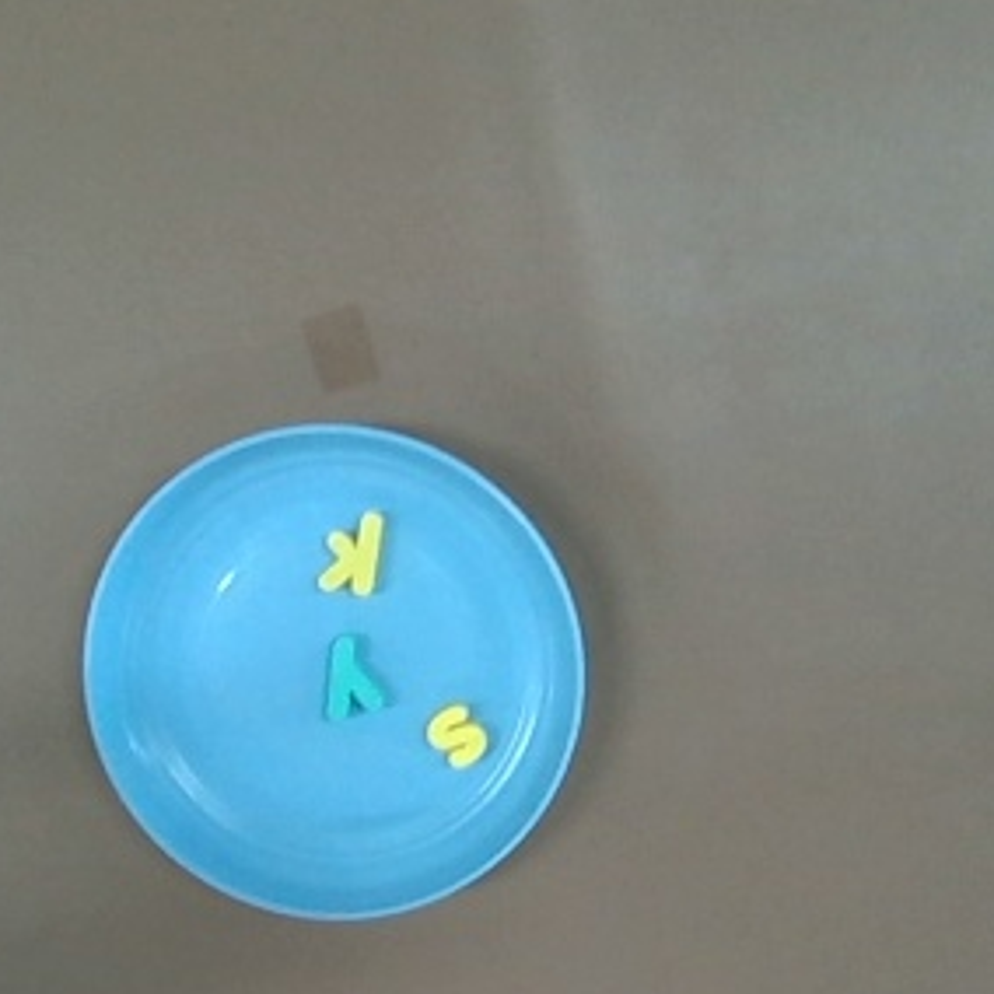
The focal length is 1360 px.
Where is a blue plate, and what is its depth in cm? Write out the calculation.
Position in the image: (176, 768)
Edge pixels: (157, 493), (513, 849)
Size in pixels = sqrt((513 - 157)**2 + (849 - 493)**2) = 503 px
Physical size ~ 19.9 cm
Depth = focal length * physical size / size in pixels = 1360 * 19.9 / 503 = 53.8 cm
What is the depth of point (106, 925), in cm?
58.3
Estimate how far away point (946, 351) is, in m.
0.53
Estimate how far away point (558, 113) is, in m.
0.52
